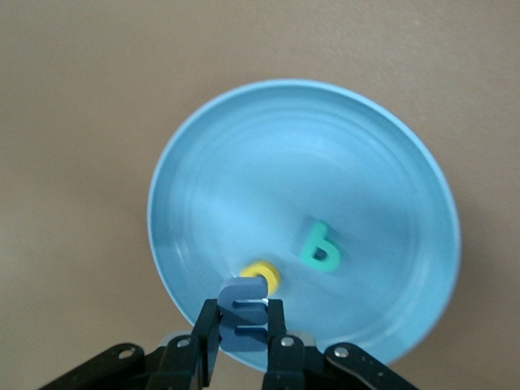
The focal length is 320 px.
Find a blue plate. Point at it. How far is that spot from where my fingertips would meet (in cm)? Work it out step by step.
Where the fingertips would meet: pixel (242, 317), depth ≈ 16.4 cm
Blue plate: pixel (280, 156), depth ≈ 20.8 cm
Ahead = object depth - fingertip depth = 20.8 - 16.4 = 4.4 cm
Right of the fingertips ≈ 2.2 cm
Down from the fingertips ≈ -9.0 cm
Distance = √(ahead² + right² + down²) = √(4.4² + 2.2² + (-9.0)²) = 10.3 cm
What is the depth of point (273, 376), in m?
0.09
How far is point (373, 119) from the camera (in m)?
0.18
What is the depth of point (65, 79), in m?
0.24
